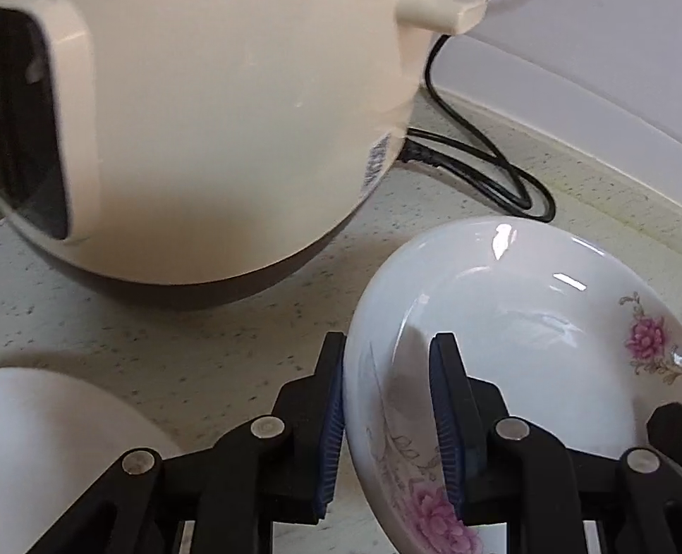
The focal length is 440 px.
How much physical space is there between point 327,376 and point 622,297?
0.138 metres

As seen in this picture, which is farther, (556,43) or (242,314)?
(556,43)

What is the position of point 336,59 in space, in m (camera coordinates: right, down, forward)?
(-0.003, -0.069, 0.128)

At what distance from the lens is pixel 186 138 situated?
117mm

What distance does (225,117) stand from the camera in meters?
0.117

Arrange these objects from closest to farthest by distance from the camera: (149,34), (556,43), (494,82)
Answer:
(149,34)
(556,43)
(494,82)

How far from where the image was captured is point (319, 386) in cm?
9.7

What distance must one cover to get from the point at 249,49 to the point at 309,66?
0.023 meters

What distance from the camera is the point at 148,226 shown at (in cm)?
13.5

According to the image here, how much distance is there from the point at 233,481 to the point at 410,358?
82 mm

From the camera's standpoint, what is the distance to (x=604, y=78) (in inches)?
11.45

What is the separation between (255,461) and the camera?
0.073 meters

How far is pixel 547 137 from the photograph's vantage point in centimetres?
34.6

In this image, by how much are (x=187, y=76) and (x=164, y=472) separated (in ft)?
0.316

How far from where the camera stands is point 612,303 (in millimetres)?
161

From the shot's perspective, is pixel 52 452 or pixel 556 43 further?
pixel 556 43

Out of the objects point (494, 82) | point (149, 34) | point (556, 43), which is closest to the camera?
point (149, 34)

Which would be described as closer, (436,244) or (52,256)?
(436,244)

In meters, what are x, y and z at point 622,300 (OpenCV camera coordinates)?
(0.120, 0.013, 0.160)

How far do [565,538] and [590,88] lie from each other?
370 mm

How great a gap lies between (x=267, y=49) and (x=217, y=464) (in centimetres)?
10.3

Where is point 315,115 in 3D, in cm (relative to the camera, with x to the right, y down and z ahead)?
(-0.9, -5.4, 13.8)

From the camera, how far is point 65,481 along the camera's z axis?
0.121 metres
